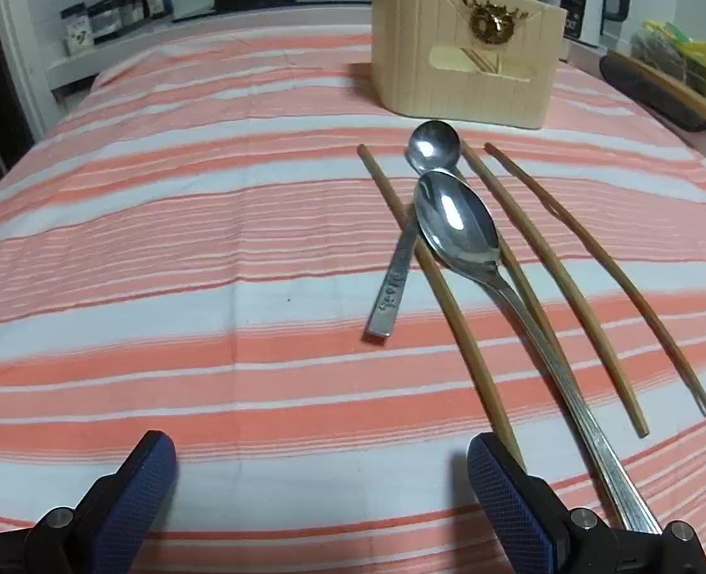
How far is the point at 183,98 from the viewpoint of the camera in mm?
360

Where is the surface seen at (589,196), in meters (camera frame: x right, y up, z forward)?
(0.171, 0.068, 0.242)

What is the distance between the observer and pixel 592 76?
22.07 inches

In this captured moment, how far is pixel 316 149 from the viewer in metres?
0.260

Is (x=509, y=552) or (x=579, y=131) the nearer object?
(x=509, y=552)

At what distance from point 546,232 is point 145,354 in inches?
8.46

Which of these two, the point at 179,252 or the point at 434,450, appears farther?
the point at 179,252

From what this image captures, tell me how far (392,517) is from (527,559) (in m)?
0.049

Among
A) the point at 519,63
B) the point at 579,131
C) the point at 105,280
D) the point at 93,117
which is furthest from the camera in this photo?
the point at 93,117

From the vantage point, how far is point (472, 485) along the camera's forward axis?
10.5cm

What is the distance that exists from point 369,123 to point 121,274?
0.709 ft

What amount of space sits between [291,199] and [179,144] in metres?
0.130

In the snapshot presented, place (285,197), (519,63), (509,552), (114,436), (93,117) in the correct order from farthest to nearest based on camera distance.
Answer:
(93,117)
(519,63)
(285,197)
(114,436)
(509,552)

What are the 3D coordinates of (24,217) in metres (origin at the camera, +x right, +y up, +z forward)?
(-0.245, 0.061, 0.217)

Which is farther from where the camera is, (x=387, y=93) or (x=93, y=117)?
(x=93, y=117)

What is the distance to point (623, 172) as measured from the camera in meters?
0.282

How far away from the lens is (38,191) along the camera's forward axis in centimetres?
24.3

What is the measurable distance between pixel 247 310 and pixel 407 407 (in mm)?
77

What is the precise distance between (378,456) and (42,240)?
0.241 metres

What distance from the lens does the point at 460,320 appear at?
15.8 cm

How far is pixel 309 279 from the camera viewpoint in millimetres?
174

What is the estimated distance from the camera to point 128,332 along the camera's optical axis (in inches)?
5.91

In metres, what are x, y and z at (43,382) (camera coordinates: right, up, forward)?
(-0.135, -0.038, 0.129)
